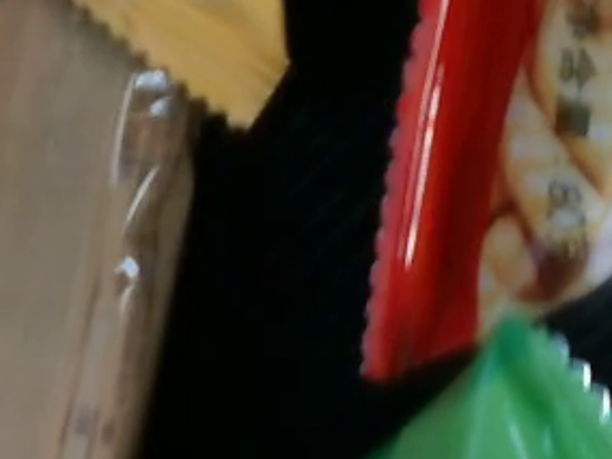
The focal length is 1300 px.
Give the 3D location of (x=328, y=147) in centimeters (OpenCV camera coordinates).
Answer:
(0.3, -1.2, 18.8)

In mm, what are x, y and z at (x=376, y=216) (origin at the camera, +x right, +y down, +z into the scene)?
(10, -2, 189)

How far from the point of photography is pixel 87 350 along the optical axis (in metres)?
0.170

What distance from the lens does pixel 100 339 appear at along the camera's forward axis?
0.557ft

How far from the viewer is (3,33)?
0.551 ft

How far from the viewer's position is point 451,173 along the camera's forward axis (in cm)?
14.0

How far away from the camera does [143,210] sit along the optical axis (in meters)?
0.171

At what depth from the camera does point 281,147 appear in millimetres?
189

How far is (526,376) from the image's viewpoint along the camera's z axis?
132mm

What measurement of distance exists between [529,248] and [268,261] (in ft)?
0.204

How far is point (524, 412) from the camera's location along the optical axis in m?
0.131

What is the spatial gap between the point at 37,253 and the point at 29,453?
27 millimetres

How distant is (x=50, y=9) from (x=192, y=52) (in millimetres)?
21

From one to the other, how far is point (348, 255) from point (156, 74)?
42 millimetres

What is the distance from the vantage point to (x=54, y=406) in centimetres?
17.0

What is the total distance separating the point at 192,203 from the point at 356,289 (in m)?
0.027

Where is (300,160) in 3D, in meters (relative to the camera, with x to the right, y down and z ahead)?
(-0.001, -0.010, 0.189)
